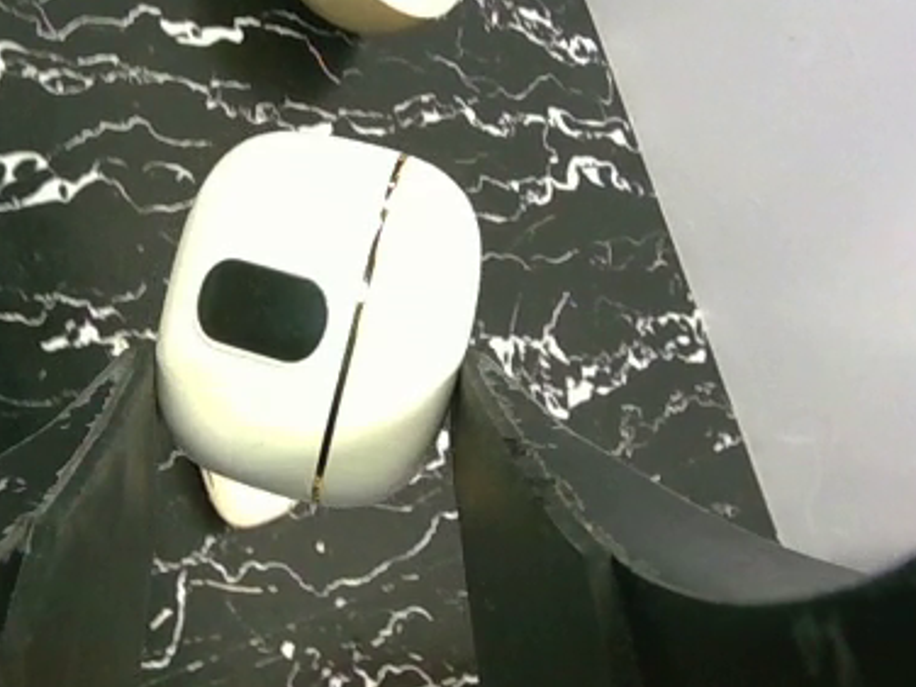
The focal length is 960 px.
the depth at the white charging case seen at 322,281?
13.1 cm
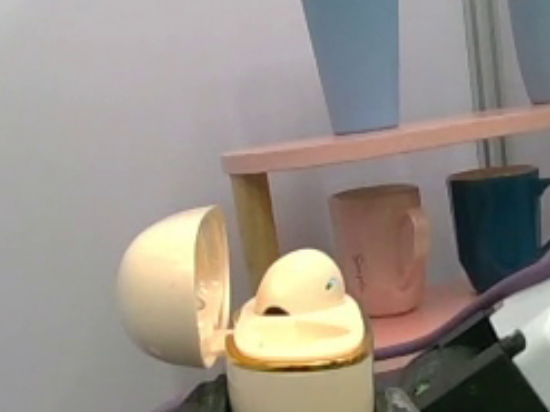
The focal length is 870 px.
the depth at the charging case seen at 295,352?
12.3 cm
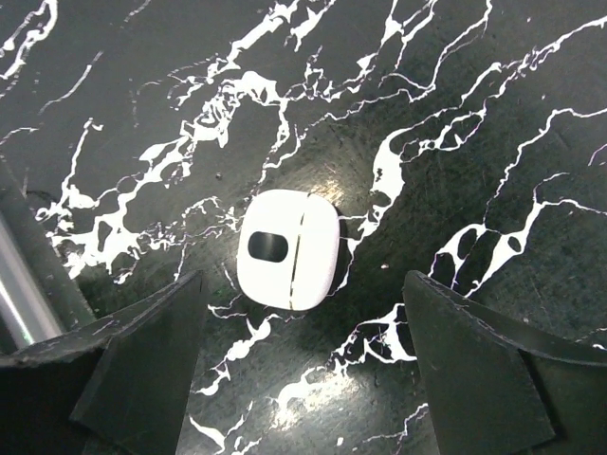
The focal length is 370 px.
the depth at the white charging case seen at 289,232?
16.1 cm
